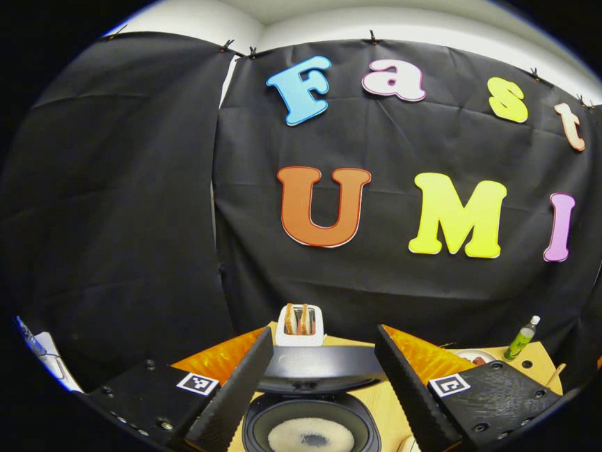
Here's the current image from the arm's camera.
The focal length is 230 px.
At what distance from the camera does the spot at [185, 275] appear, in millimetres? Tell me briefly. The spot at [185, 275] has a depth from the camera of 709 mm.
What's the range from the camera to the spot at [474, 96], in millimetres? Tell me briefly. The spot at [474, 96] lies at roughly 437 mm from the camera.
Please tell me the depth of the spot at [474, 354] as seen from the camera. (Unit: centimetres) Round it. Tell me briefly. The spot at [474, 354] lies at roughly 41 cm from the camera.
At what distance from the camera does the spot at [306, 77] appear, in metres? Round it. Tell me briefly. In this image, the depth of the spot at [306, 77] is roughly 0.65 m.
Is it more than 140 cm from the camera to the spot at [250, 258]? Nope.
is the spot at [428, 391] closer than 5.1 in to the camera Yep.
